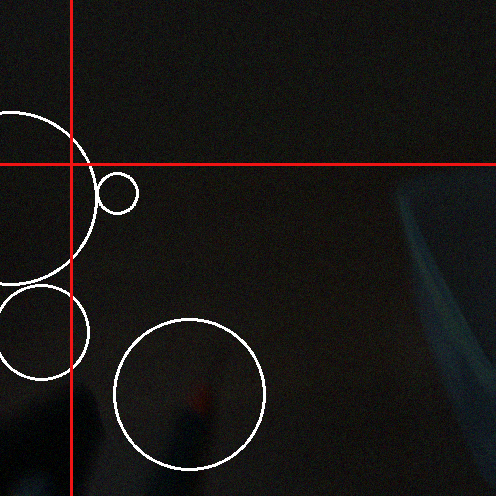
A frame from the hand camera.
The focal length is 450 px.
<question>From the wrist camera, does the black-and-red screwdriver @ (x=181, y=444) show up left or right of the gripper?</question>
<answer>My answer: left.</answer>
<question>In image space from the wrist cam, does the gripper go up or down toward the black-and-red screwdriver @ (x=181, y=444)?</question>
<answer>Needs to go down.</answer>
